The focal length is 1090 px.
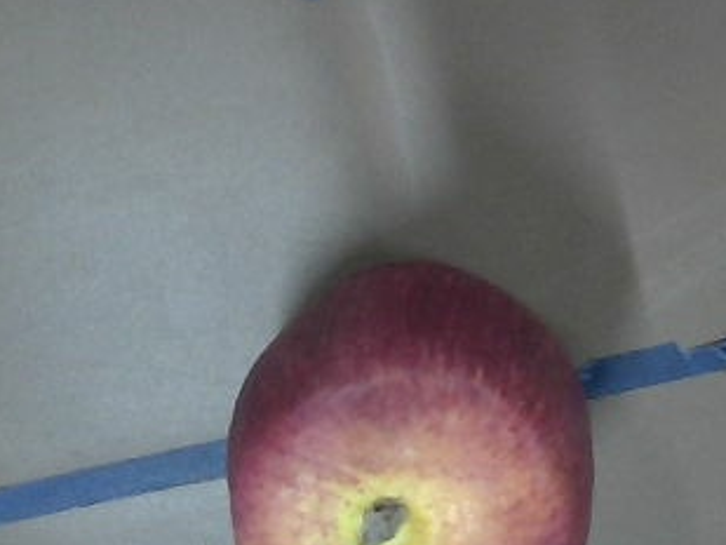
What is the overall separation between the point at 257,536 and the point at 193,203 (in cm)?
7.9

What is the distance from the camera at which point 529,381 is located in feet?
0.650

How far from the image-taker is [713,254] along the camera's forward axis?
0.783 feet

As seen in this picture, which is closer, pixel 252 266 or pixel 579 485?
pixel 579 485

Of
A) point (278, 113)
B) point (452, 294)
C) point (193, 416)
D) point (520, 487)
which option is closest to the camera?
point (520, 487)

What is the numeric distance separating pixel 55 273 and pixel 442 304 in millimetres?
94

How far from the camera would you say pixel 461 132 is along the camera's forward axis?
234 millimetres

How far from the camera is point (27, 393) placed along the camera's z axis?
26.2 centimetres

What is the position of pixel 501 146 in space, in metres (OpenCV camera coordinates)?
(0.030, -0.027, 0.234)

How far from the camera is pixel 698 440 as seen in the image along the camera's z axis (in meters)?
0.254

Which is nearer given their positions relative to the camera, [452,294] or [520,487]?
[520,487]

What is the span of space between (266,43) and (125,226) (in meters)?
0.052

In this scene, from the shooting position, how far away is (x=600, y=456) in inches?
10.13

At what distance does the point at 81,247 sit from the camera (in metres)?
0.249

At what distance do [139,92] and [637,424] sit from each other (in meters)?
0.135

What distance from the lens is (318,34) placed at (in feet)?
0.753

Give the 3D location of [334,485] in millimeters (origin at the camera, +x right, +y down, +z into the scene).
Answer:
(-5, 38, 194)

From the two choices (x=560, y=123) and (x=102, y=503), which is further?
(x=102, y=503)

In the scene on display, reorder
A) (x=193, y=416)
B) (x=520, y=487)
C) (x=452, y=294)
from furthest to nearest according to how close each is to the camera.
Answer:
(x=193, y=416) > (x=452, y=294) > (x=520, y=487)

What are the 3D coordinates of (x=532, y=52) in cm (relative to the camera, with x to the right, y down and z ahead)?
(3.5, -4.6, 22.7)

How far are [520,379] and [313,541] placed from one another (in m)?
0.048

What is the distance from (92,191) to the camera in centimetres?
24.4

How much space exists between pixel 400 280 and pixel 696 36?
0.079 m
